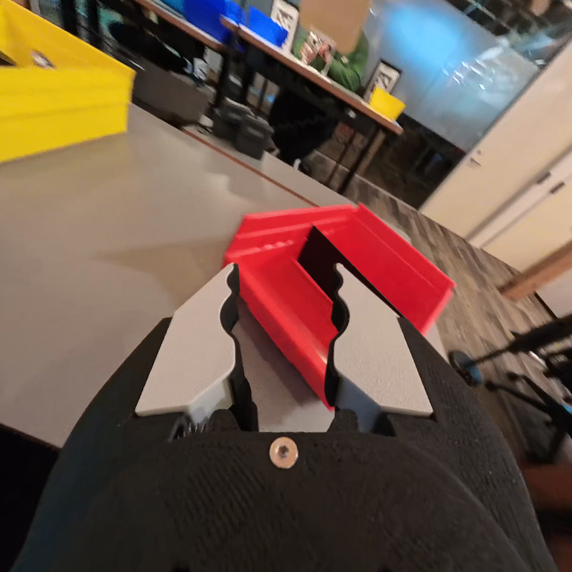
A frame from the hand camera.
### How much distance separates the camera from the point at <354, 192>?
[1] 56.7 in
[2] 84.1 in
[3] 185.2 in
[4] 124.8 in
[4] 124.8 in

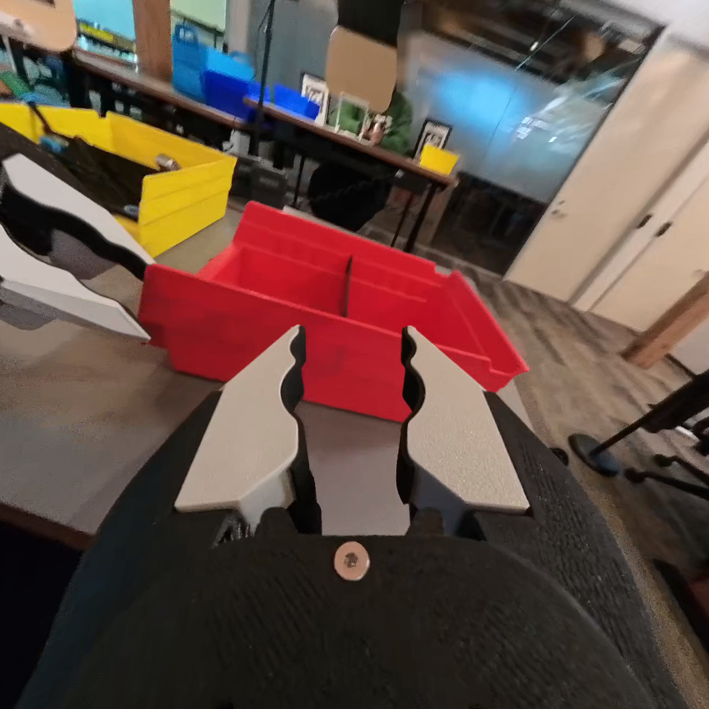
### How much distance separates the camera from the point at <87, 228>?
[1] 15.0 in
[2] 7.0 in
[2] 7.0 in

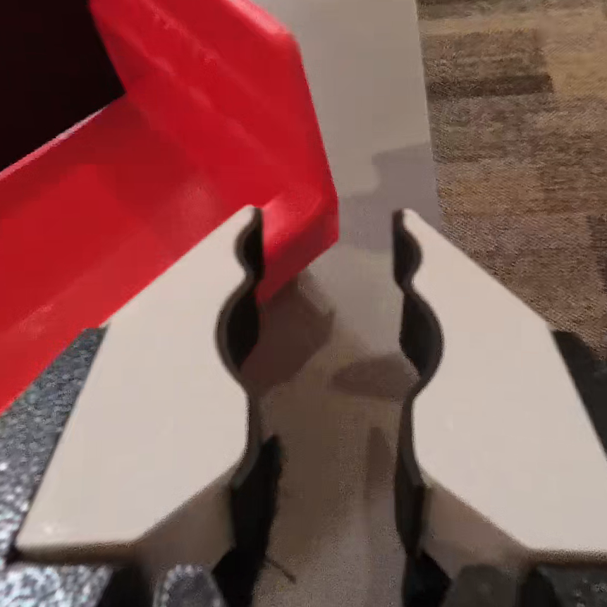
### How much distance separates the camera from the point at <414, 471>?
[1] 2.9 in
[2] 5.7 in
[1] 2.9 in

